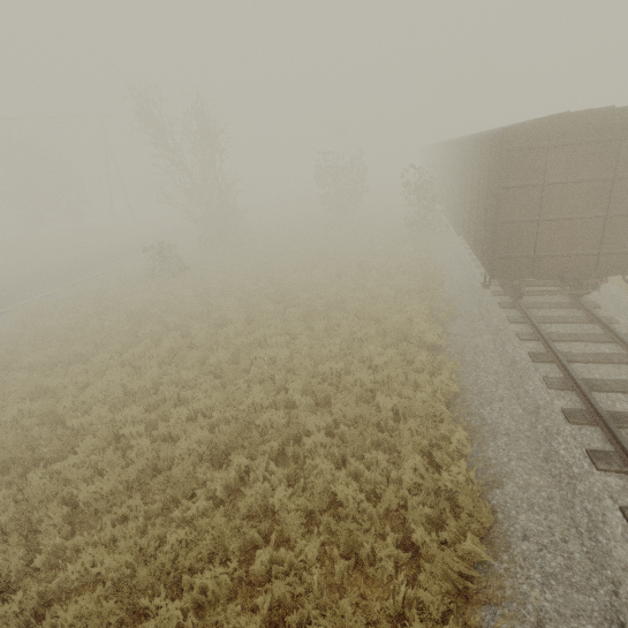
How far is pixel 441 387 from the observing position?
318 inches

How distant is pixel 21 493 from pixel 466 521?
7.35m

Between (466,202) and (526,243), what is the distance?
519cm

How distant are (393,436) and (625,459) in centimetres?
338

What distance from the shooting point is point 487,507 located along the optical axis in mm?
5264

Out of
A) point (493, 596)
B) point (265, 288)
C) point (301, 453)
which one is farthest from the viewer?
point (265, 288)

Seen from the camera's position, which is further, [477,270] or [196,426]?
[477,270]

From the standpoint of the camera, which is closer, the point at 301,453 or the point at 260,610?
the point at 260,610

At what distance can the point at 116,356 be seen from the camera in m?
11.9

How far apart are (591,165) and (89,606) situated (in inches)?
487

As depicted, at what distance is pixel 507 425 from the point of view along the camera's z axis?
679 cm

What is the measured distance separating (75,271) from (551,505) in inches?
1027

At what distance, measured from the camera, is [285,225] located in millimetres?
31664

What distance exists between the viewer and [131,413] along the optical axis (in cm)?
815

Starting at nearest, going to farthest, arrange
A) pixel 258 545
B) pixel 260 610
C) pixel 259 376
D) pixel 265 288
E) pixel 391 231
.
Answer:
pixel 260 610, pixel 258 545, pixel 259 376, pixel 265 288, pixel 391 231

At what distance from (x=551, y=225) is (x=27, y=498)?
12767 mm

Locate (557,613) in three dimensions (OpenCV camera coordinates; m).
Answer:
(2.62, 3.24, 4.09)

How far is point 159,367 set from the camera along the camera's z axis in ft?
36.3

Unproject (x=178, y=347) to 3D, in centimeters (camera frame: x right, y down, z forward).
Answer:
(-436, 106, 1167)

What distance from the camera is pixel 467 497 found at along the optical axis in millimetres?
5195

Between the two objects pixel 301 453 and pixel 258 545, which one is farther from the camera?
pixel 301 453

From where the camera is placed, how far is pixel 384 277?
15206 mm
